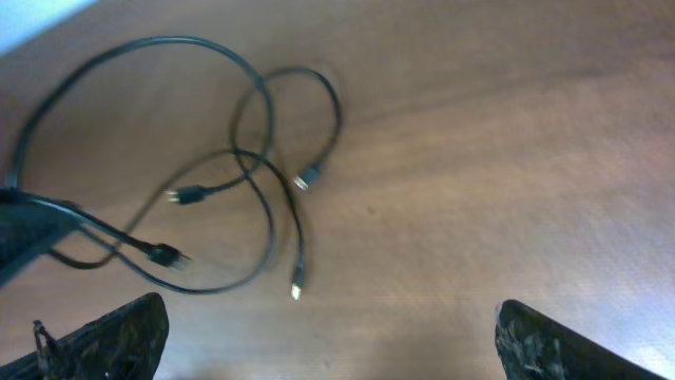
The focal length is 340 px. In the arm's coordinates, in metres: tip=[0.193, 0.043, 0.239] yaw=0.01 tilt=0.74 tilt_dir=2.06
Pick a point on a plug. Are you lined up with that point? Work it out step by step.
Plug: pixel (191, 194)
Where the gripper would land if lowered vertically: (438, 278)
Offset right in the image ≈ -0.308 m
Offset up in the image ≈ 0.098 m
Image right, in the arm's axes = (cos(yaw), sin(yaw)) = (cos(0.01), sin(0.01)) = (1.000, 0.010)
Image up, in the arm's axes = (-sin(yaw), cos(yaw)) = (-0.010, 1.000)
Move = offset right × image right + offset up × image up = -0.308 × (1.000, 0.010) + 0.098 × (-0.010, 1.000) = (-0.309, 0.095) m
Goal = tip + move = (0.193, 0.043) + (-0.309, 0.095) = (-0.116, 0.138) m
Distance to move = √((-0.309)² + 0.095²) = 0.323 m
Lined up (within 0.02 m)? 0.323 ≥ 0.02, so no
